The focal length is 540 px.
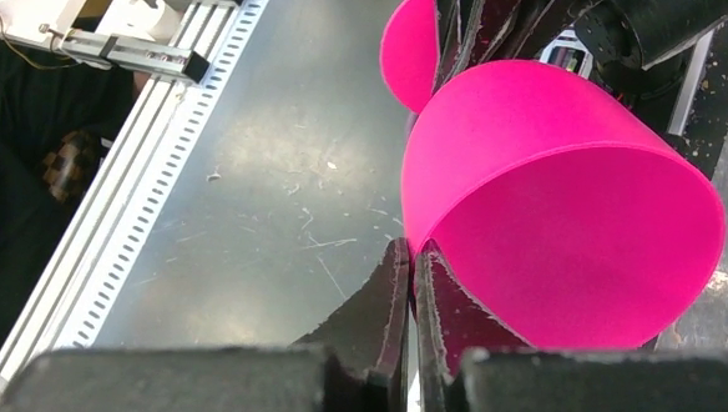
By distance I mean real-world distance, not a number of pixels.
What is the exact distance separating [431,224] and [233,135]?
1.623 ft

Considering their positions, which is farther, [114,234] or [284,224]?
[114,234]

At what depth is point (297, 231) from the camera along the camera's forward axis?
0.51 metres

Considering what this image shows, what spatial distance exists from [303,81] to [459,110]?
0.44 meters

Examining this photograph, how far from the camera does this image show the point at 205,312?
53.1 centimetres

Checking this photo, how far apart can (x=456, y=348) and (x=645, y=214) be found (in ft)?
0.35

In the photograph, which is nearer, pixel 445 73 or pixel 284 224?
pixel 445 73

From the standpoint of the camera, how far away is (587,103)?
0.449 feet

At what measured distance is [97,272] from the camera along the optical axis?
24.19 inches

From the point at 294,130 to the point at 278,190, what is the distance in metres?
0.06

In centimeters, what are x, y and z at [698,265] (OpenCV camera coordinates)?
(9.5, 1.7, 14.4)

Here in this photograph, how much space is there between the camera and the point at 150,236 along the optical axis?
0.60 m

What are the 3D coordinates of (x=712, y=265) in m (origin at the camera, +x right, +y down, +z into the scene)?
(0.097, 0.017, 0.141)

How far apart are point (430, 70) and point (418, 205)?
5.62 inches

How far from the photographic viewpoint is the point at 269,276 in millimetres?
511

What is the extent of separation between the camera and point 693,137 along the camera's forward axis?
0.38 meters

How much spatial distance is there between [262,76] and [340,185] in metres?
0.18

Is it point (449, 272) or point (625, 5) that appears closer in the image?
point (449, 272)

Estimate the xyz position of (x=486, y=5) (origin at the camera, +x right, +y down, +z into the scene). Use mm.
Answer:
(45, -73, 191)

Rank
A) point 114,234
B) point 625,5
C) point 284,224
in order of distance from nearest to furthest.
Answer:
1. point 625,5
2. point 284,224
3. point 114,234

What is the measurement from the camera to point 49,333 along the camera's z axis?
2.029 feet

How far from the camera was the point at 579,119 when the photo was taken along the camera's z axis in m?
0.13

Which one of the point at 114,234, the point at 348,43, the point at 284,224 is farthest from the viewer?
the point at 114,234
